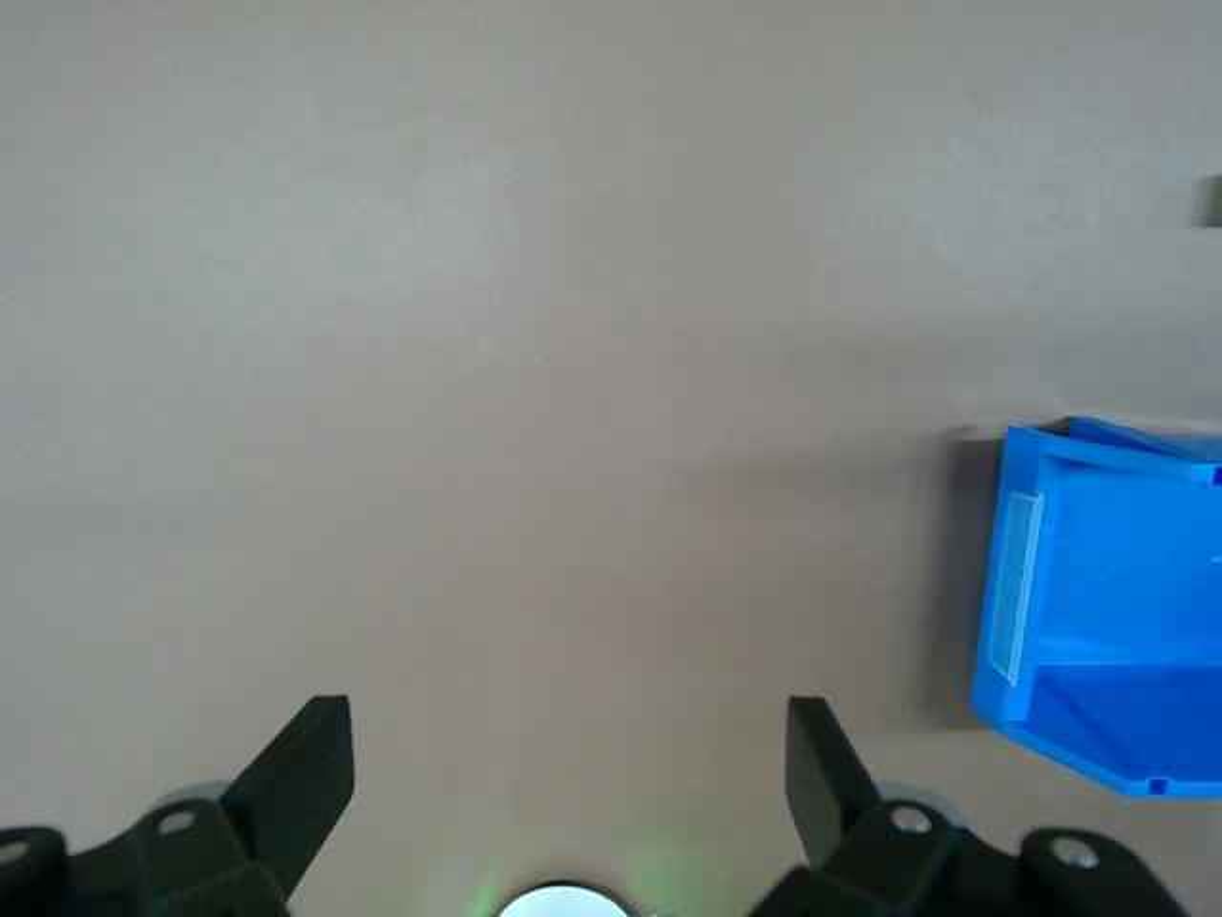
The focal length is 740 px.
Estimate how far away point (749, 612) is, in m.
0.629
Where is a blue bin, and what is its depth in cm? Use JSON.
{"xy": [1100, 631], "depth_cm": 63.1}
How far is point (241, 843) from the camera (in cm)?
10.4
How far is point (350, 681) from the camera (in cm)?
65.3
